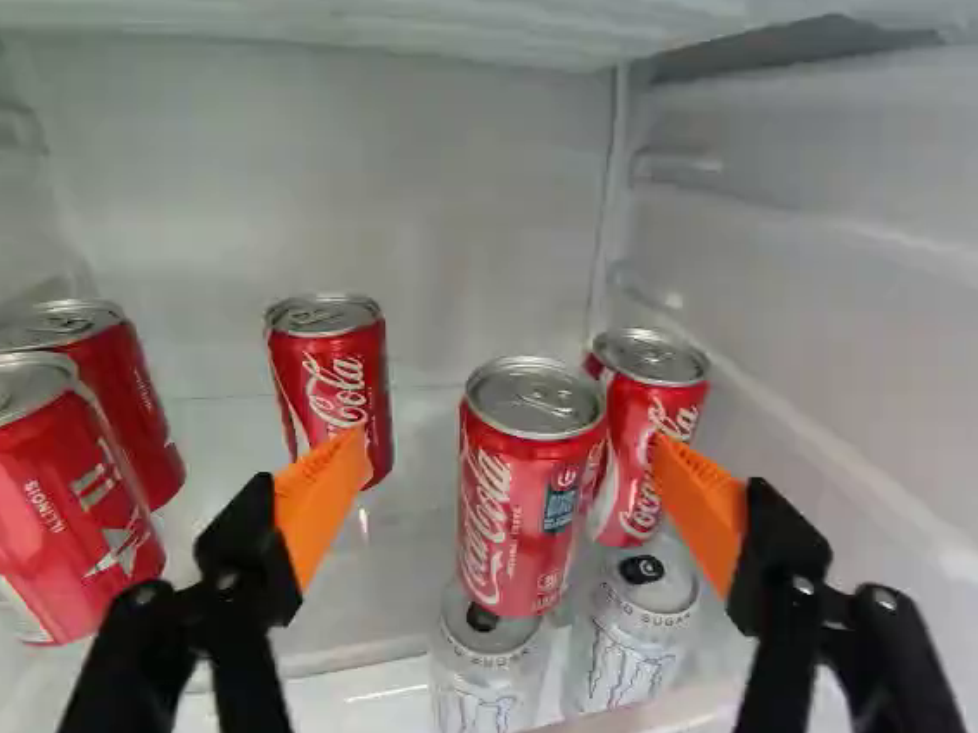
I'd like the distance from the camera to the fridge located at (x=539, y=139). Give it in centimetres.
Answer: About 31.4 centimetres.
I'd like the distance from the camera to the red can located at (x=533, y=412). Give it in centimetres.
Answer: About 14.7 centimetres.
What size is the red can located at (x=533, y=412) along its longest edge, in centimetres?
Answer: About 10.9 centimetres.
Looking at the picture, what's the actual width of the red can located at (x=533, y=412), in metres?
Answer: About 0.046 metres.
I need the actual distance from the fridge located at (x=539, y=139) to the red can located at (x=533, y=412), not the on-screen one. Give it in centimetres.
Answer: About 25.1 centimetres.
